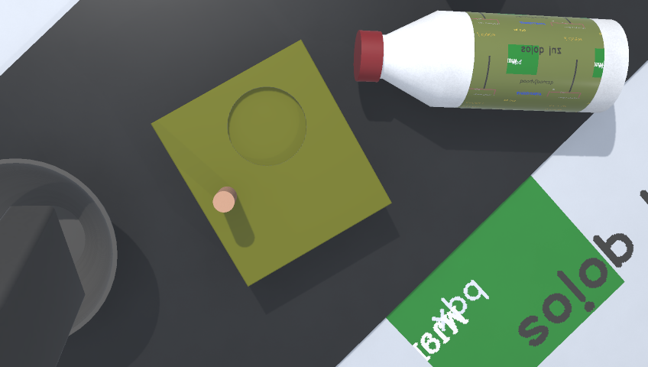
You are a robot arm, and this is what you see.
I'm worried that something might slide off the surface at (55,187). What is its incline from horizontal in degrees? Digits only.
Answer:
57
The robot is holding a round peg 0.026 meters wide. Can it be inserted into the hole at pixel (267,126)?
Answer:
Yes.
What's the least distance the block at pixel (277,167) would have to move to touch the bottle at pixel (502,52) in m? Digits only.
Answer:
0.018
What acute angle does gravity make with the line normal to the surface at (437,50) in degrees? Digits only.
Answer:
27
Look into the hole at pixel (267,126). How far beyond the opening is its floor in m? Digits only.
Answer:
0.003
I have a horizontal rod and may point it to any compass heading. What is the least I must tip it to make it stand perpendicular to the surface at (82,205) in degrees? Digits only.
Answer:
34
